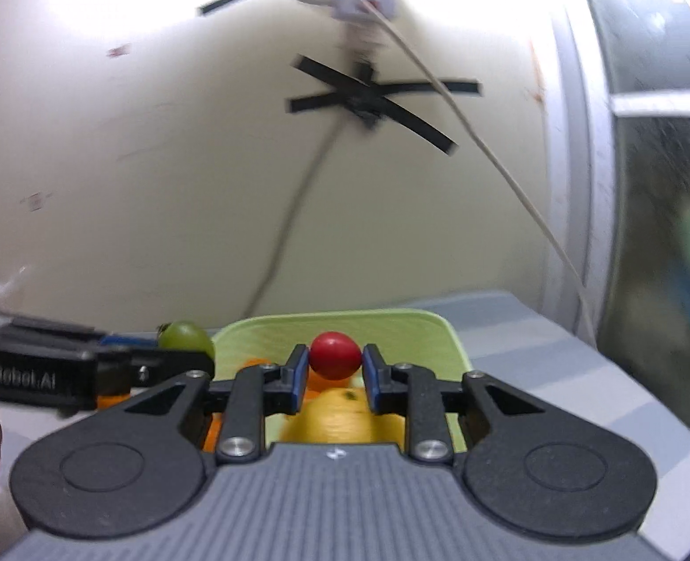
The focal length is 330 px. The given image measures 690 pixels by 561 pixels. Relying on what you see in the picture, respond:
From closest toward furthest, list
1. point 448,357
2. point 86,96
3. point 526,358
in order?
1. point 448,357
2. point 526,358
3. point 86,96

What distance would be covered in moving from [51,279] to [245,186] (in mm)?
354

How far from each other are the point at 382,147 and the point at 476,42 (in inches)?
8.38

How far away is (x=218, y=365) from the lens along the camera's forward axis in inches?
8.40

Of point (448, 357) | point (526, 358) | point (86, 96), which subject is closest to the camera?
point (448, 357)

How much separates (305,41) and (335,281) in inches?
11.91

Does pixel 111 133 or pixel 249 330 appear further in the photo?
pixel 111 133

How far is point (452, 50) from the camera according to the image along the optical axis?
333mm

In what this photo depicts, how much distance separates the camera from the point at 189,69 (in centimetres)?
30.7

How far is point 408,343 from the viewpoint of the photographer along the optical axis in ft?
0.850

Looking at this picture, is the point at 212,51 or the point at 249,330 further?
the point at 212,51

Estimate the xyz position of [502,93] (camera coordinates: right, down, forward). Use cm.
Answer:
(21.6, -25.2, 35.6)

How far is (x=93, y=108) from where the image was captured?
0.298m

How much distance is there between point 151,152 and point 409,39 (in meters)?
0.351

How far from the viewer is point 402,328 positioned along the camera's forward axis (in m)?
0.260

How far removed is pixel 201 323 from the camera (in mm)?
407

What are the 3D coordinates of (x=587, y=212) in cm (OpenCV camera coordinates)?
(34.6, -9.6, 36.9)

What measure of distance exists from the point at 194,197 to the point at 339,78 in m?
0.223

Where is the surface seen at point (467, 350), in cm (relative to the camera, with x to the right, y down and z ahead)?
(11.6, 6.6, 29.1)

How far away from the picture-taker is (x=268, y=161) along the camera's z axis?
35.7 cm

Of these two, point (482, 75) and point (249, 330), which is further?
point (482, 75)

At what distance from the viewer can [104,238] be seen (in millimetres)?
355

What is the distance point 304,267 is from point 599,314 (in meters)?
0.428
